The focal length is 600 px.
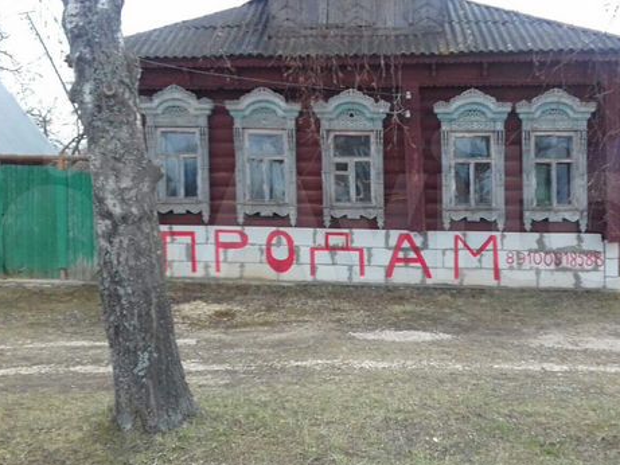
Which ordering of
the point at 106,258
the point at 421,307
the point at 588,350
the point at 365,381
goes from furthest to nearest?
the point at 421,307
the point at 588,350
the point at 365,381
the point at 106,258

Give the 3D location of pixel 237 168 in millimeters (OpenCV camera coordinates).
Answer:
(-1274, -1129, 10533)

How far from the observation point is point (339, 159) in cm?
1038

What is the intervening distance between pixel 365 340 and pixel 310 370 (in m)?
1.64

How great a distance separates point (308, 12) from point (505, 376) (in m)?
7.65

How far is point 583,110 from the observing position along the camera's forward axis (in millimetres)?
9749

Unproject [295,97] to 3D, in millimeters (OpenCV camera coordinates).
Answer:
(-255, -2353, 10335)

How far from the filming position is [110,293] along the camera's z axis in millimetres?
3655

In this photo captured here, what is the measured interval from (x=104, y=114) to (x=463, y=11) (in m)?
9.17

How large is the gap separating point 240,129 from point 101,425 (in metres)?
7.25

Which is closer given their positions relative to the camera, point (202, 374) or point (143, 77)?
point (202, 374)

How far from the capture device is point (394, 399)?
435cm

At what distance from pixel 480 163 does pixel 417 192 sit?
121 centimetres

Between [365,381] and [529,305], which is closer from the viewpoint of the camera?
[365,381]

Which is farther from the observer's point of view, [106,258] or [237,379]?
[237,379]

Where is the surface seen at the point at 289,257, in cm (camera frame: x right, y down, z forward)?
(-35, 43, 1058)

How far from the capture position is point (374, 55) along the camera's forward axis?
9.68m

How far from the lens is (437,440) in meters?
3.72

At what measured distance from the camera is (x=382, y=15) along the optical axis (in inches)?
407

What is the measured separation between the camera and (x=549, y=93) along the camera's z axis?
9743mm

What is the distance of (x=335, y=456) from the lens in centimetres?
352

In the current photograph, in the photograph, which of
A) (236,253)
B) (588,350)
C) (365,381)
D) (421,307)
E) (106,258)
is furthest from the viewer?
(236,253)

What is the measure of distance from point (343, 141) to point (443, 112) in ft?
5.79
